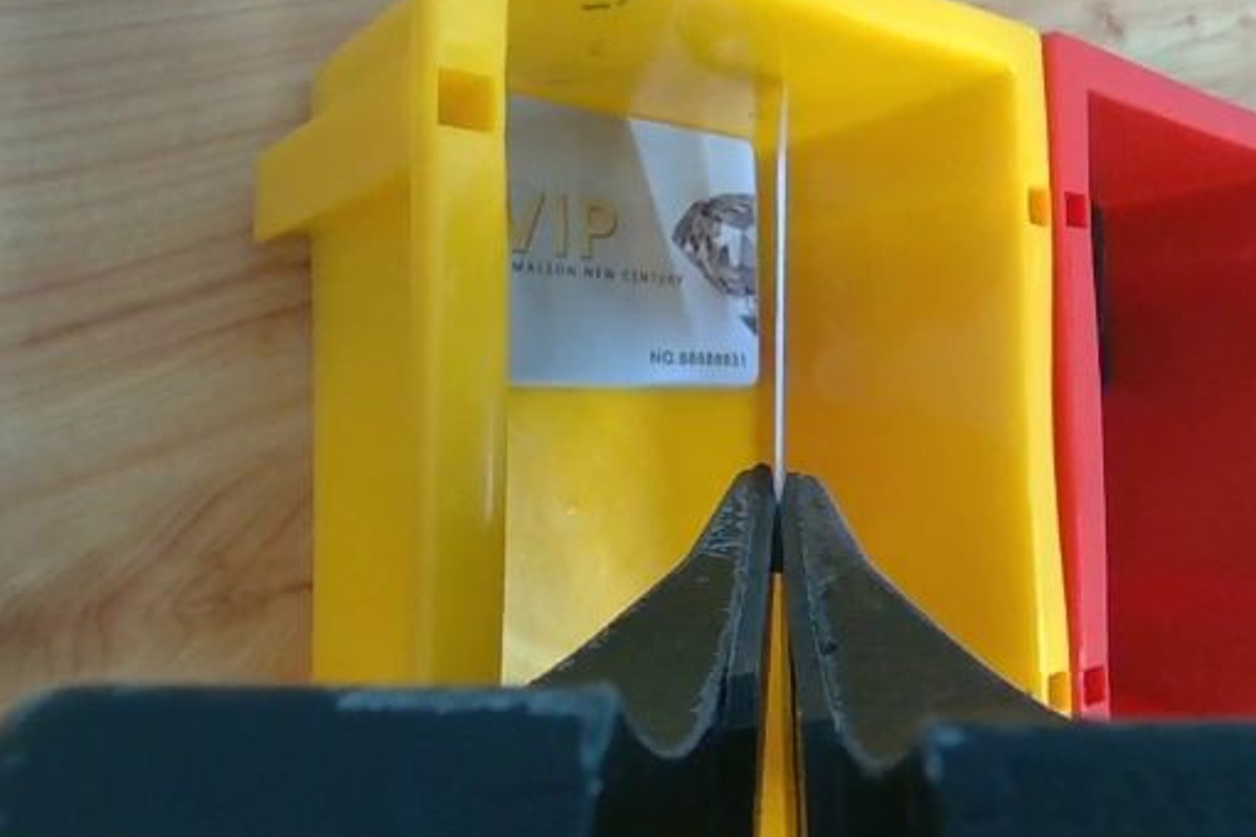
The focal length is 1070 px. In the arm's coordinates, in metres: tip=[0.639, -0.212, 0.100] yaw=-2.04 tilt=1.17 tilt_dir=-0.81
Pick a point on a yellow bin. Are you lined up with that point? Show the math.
Yellow bin: pixel (466, 589)
Spot straight below the gripper: (532, 504)
Error right in the image ≈ -0.044 m
Error up in the image ≈ -0.013 m
Image right, in the arm's axes = (cos(yaw), sin(yaw)) = (cos(-2.04), sin(-2.04)) = (-0.452, -0.892)
Image up, in the arm's axes = (-sin(yaw), cos(yaw)) = (0.892, -0.452)
Move = error right * image right + error up * image up = -0.044 * (-0.452, -0.892) + (-0.013) * (0.892, -0.452) = (0.008, 0.045) m
Target = tip + move = (0.639, -0.212) + (0.008, 0.045) = (0.647, -0.167) m
Length of the move = sqrt(0.008^2 + 0.045^2) = 0.046 m
Lined up (within 0.02 m)? 0.046 >= 0.02, so no
